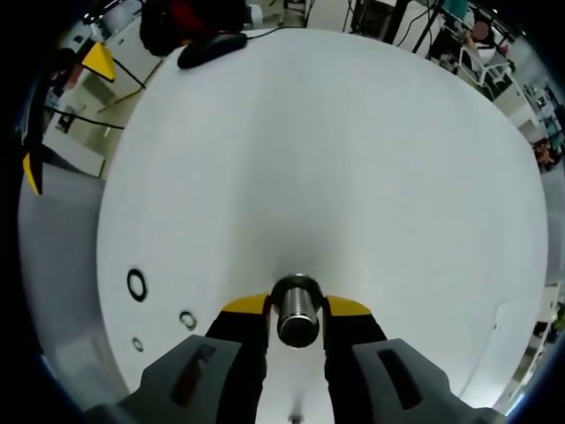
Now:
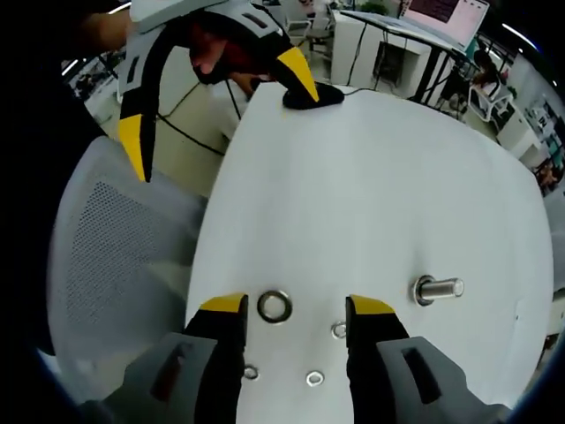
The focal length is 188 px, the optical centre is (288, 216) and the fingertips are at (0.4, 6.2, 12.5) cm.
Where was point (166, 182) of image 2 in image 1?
[64, 175]
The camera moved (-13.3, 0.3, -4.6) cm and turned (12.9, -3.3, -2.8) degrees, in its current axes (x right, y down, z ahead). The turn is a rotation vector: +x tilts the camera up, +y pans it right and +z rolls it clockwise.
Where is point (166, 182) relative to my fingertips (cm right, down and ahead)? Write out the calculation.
Same point in image 1: (64, 175)
Lens distortion: too large to triangulate
Depth by eye ≈ 18.8 cm
Right of the camera ≈ -14.6 cm
Down from the camera ≈ -4.1 cm
From the fingertips = (right, down, depth) − fingertips = (-14.6, -4.1, 18.8) − (0.4, 6.2, 12.5) = (-15.0, -10.3, 6.3) cm
Is that point where the fingertips would close? no
